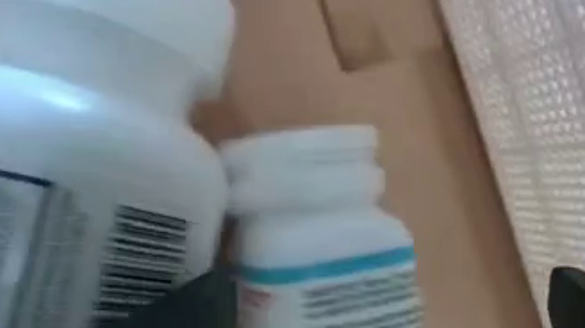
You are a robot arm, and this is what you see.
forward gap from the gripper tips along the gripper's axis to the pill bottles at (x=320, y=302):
0.7cm
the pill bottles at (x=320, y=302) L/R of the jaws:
left
